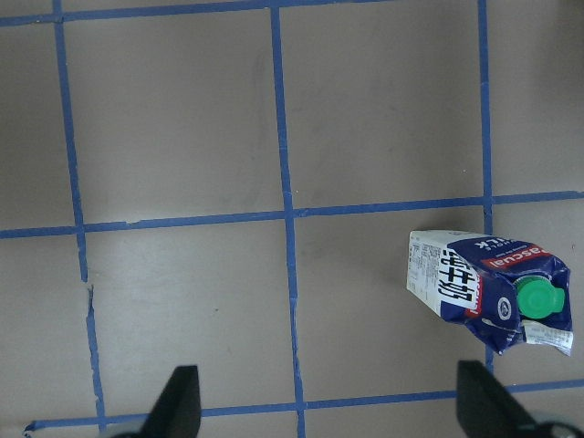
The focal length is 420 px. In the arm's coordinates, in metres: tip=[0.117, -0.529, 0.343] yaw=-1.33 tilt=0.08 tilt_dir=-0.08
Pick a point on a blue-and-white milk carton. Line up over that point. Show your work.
Blue-and-white milk carton: at (488, 286)
Spot straight below the gripper: (298, 256)
Gap right in the image ≈ 0.155 m
Gap up in the image ≈ -0.010 m
Image right, in the arm's axes = (cos(yaw), sin(yaw)) = (cos(-1.33), sin(-1.33)) = (0.238, -0.971)
Image up, in the arm's axes = (-sin(yaw), cos(yaw)) = (0.971, 0.238)
Move = gap right × image right + gap up × image up = 0.155 × (0.238, -0.971) + (-0.010) × (0.971, 0.238) = (0.027, -0.153) m
New position = tip + move = (0.117, -0.529) + (0.027, -0.153) = (0.144, -0.682) m
Distance to move = √(0.027² + (-0.153)²) = 0.155 m
Lined up before moving (within 0.02 m)? 0.155 ≥ 0.02, so no
